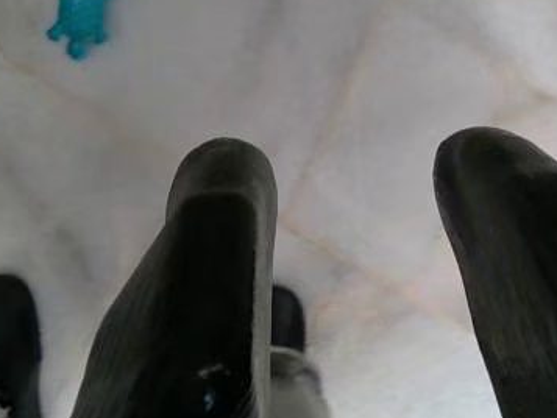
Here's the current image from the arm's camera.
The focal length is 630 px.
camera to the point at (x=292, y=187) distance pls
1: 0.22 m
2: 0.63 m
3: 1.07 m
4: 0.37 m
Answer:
2
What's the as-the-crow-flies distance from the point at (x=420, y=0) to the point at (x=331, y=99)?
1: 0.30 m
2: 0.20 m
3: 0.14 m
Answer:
3
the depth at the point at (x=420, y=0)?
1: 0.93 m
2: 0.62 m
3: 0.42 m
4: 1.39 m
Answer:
2
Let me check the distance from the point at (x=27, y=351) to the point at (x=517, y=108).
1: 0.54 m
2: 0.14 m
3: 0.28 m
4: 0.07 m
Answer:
1
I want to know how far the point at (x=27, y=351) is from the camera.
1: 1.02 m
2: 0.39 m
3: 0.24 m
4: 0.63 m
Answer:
4
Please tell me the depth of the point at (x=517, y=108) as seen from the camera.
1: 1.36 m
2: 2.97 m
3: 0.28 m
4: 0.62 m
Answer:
4
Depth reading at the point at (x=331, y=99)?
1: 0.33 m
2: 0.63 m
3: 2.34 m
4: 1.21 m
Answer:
2
